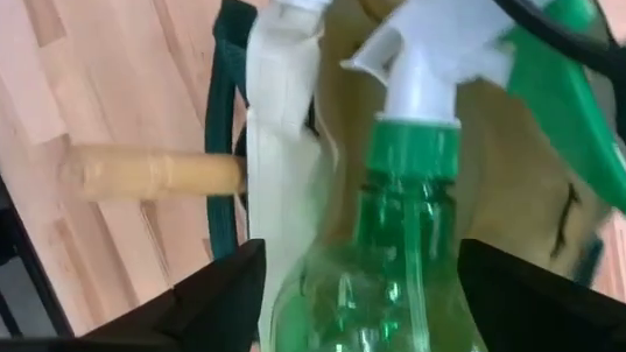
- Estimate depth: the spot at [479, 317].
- 9.1 cm.
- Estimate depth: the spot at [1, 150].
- 36.1 cm.
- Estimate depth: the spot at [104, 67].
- 31.3 cm.
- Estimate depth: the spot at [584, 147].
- 8.6 cm.
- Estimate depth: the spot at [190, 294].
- 7.1 cm.
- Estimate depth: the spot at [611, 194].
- 8.3 cm.
